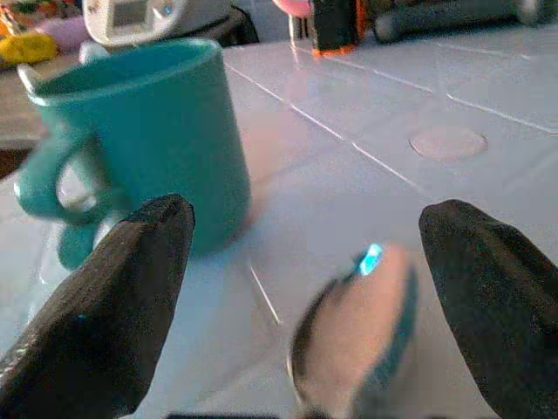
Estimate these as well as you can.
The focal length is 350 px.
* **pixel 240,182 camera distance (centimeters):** 17
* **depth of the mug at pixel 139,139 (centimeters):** 13
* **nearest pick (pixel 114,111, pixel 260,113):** pixel 114,111
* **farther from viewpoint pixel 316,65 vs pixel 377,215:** pixel 316,65
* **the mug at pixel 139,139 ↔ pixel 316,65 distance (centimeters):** 35
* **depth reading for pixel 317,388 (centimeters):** 11
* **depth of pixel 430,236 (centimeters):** 10
